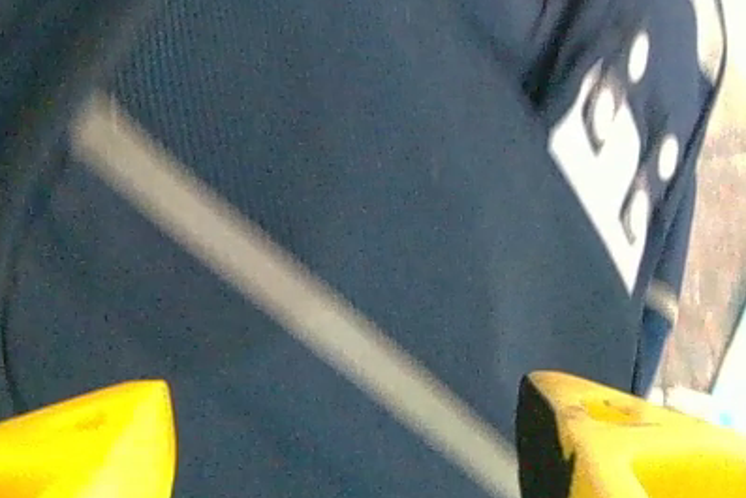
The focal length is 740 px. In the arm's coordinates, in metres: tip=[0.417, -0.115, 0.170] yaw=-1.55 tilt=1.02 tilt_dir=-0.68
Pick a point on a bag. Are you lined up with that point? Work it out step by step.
Bag: at (241, 87)
Spot straight below the gripper: (108, 391)
Error right in the picture: about 0.024 m
Error up in the picture: about 0.064 m
Picture right, in the arm's axes = (cos(yaw), sin(yaw)) = (cos(-1.55), sin(-1.55)) = (0.021, -1.000)
Picture up, in the arm's axes = (-sin(yaw), cos(yaw)) = (1.000, 0.021)
Move = error right * picture right + error up * picture up = 0.024 * (0.021, -1.000) + 0.064 * (1.000, 0.021) = (0.065, -0.023) m
New position = tip + move = (0.417, -0.115) + (0.065, -0.023) = (0.482, -0.138) m
Distance to move = sqrt(0.065^2 + (-0.023)^2) = 0.069 m
Lined up (within 0.02 m)? 0.069 >= 0.02, so no
